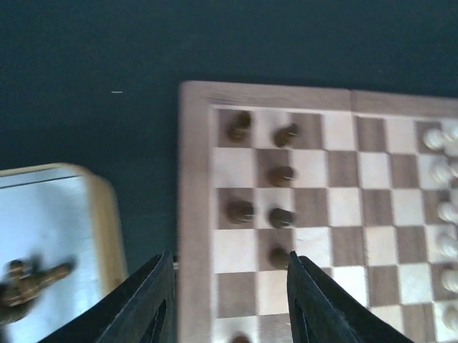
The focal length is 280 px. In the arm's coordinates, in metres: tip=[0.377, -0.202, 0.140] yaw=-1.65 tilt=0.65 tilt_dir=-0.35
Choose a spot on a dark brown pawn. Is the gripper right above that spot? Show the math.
Dark brown pawn: at (237, 130)
Spot straight below the gripper: (202, 246)
Gap right in the picture: about 0.021 m
Gap up in the picture: about 0.080 m
Picture right, in the arm's axes = (cos(yaw), sin(yaw)) = (cos(-1.65), sin(-1.65)) = (-0.079, -0.997)
Picture up, in the arm's axes = (-sin(yaw), cos(yaw)) = (0.997, -0.079)
Move = gap right * picture right + gap up * picture up = 0.021 * (-0.079, -0.997) + 0.080 * (0.997, -0.079) = (0.078, -0.027) m
New position = tip + move = (0.377, -0.202) + (0.078, -0.027) = (0.455, -0.229) m
Distance to move = sqrt(0.078^2 + (-0.027)^2) = 0.083 m
Lined up (within 0.02 m)? 0.083 >= 0.02, so no
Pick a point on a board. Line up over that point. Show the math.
Board: at (363, 196)
Spot straight below the gripper: (202, 246)
Gap right in the picture: about 0.128 m
Gap up in the picture: about 0.037 m
Picture right, in the arm's axes = (cos(yaw), sin(yaw)) = (cos(-1.65), sin(-1.65)) = (-0.079, -0.997)
Picture up, in the arm's axes = (-sin(yaw), cos(yaw)) = (0.997, -0.079)
Move = gap right * picture right + gap up * picture up = 0.128 * (-0.079, -0.997) + 0.037 * (0.997, -0.079) = (0.027, -0.131) m
New position = tip + move = (0.377, -0.202) + (0.027, -0.131) = (0.404, -0.333) m
Distance to move = sqrt(0.027^2 + (-0.131)^2) = 0.134 m
Lined up before the move (within 0.02 m)? 0.134 >= 0.02, so no
